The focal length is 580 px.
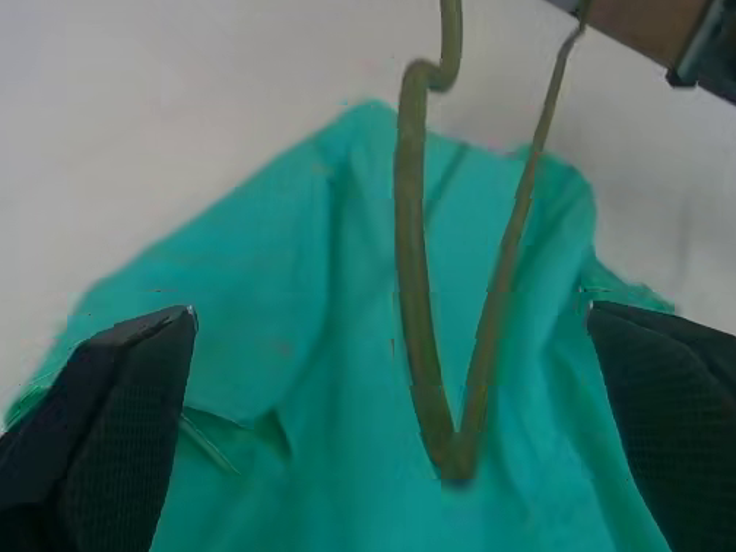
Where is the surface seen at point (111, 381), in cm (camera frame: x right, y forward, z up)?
(-3.1, 7.0, -1.3)

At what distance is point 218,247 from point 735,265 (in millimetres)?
349

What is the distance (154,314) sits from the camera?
9.4 cm

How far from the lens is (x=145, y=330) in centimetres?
8.4

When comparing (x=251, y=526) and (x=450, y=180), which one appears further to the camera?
(x=450, y=180)

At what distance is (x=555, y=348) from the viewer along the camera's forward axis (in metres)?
0.267

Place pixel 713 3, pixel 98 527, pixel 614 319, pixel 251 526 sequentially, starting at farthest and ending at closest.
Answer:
pixel 713 3
pixel 251 526
pixel 614 319
pixel 98 527

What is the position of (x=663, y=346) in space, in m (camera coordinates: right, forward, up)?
(0.041, 0.082, -0.010)

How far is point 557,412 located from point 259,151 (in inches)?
7.86

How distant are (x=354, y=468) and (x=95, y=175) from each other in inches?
7.08

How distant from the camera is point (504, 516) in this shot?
0.677ft

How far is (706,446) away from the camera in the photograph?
72 mm

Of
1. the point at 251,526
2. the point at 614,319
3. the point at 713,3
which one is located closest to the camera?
the point at 614,319

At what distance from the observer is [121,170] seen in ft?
0.894

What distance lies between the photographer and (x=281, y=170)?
0.280 m

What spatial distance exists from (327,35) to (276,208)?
0.723ft

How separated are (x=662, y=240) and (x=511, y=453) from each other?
23.6 centimetres

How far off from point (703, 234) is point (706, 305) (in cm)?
7.8

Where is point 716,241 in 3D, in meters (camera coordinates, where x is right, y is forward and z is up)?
(0.243, 0.408, 0.024)

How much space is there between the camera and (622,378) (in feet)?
0.307

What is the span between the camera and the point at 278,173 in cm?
27.7

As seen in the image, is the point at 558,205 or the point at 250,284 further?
the point at 558,205

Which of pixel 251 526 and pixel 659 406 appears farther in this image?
pixel 251 526
